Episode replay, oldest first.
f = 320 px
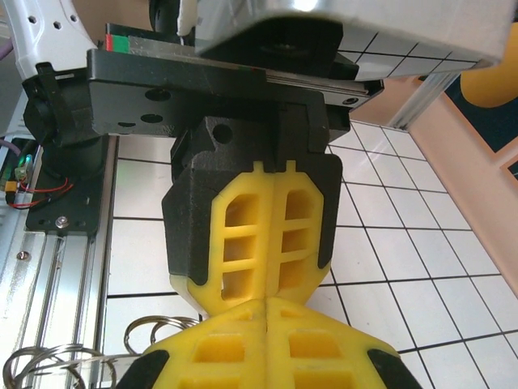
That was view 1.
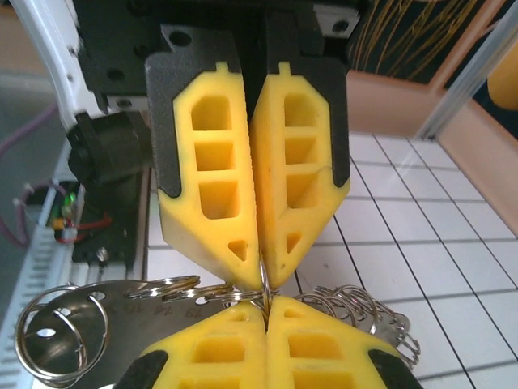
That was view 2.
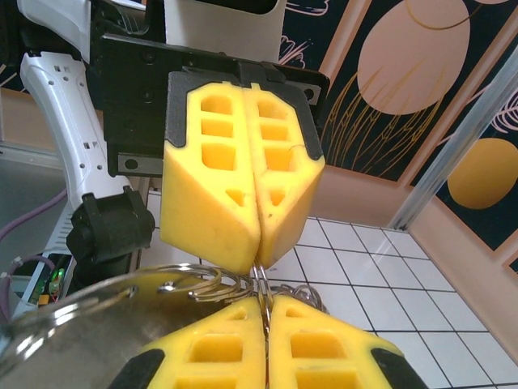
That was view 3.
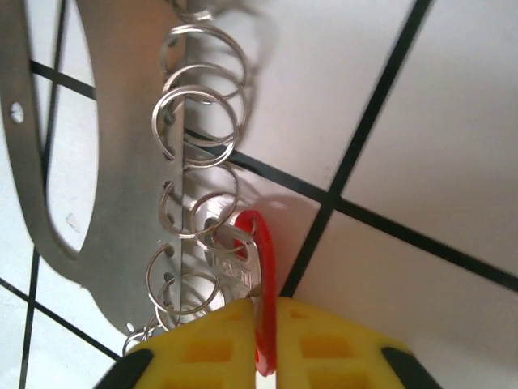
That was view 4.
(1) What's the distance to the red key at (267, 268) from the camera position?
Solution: 8.7 cm, roughly.
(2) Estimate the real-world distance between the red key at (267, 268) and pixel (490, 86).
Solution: Just about 6.7 cm.
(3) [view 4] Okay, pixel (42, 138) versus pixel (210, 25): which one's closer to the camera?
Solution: Pixel (210, 25), it seems.
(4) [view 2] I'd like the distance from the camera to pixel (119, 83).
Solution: Depth: 11.5 cm.
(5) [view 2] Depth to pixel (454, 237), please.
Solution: Roughly 58.7 cm from the viewpoint.
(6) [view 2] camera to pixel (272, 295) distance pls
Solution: Depth: 9.1 cm.
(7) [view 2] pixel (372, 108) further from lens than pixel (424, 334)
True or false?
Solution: True.
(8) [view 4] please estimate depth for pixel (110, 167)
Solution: Depth: 10.9 cm.
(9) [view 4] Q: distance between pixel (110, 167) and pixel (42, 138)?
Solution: Best guess: 3.2 cm.
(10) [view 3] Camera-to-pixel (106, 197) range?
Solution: Approximately 37.6 cm.
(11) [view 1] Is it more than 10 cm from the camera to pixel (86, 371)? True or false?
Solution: True.
